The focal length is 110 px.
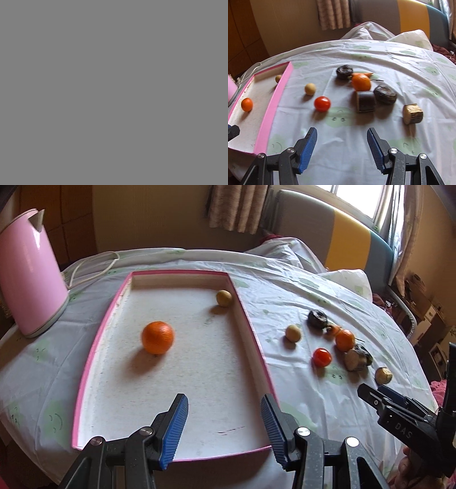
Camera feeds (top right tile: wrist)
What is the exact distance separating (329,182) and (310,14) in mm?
1422

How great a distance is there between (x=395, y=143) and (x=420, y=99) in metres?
0.120

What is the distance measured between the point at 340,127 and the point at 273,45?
1.773 metres

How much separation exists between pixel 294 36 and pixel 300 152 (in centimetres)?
152.8

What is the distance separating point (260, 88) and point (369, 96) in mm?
344

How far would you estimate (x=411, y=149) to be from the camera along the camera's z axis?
0.116 m

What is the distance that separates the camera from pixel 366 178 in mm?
101

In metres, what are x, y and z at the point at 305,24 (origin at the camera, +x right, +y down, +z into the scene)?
(-0.445, -0.854, 1.081)

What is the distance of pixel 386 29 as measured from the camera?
83.1 cm

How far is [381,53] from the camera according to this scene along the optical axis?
1.092 feet

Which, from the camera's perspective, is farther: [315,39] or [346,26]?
[315,39]

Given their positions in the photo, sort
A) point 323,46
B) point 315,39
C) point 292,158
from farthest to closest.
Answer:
point 315,39
point 323,46
point 292,158

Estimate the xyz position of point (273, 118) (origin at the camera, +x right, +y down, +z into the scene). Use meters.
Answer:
(-0.148, 0.054, 0.192)

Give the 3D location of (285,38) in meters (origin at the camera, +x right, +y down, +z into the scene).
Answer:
(-0.791, -0.796, 1.227)

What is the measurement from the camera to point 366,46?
1.276 feet

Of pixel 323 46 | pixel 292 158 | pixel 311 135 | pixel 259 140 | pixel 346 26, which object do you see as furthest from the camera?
pixel 346 26

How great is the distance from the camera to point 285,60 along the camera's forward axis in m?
0.397

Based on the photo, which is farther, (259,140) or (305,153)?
(259,140)

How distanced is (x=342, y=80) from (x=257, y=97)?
26.4 centimetres

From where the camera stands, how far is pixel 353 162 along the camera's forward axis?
4.75 inches

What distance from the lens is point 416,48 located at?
1.208ft

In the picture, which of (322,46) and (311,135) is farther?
(322,46)

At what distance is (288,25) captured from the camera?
108.9 cm
